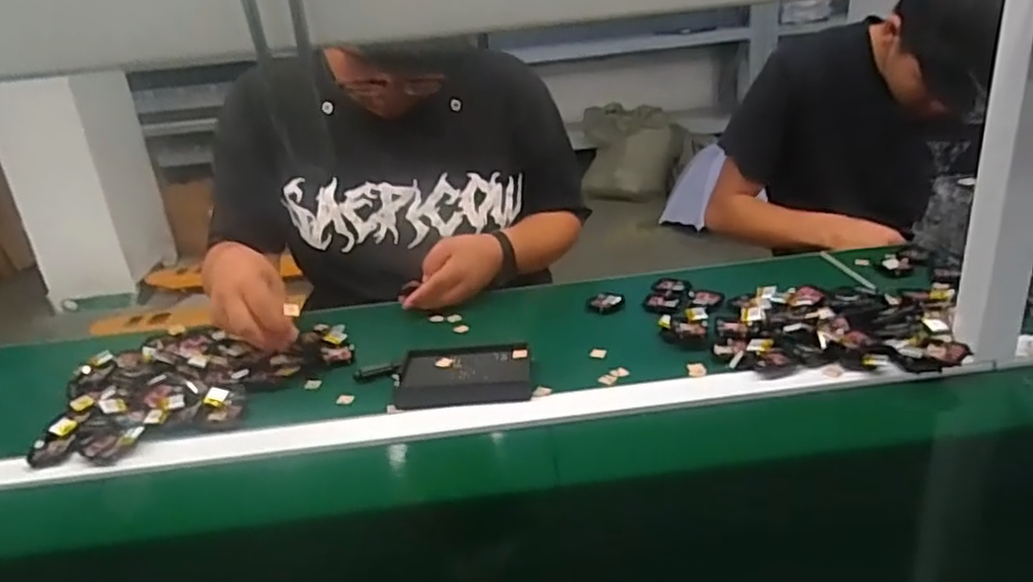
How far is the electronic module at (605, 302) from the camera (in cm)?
89.9
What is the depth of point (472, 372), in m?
0.74
